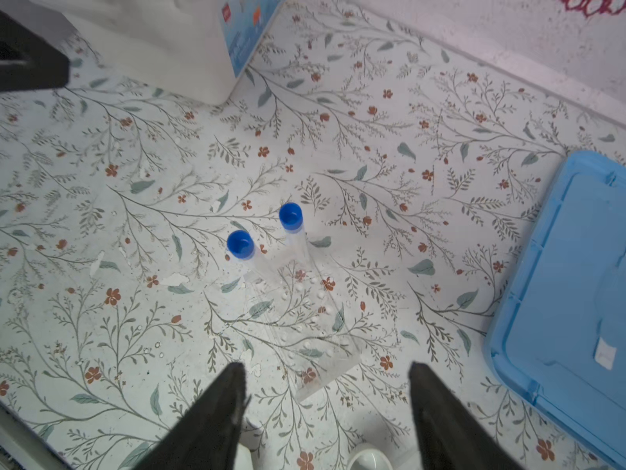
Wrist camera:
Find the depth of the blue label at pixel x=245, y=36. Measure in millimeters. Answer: 381 millimeters
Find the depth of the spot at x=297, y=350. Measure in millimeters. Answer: 301 millimeters
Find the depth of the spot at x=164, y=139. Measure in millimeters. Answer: 388 millimeters
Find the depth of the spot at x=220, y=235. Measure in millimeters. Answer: 344 millimeters
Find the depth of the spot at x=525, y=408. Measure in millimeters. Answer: 277 millimeters
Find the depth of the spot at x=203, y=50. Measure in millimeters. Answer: 311 millimeters
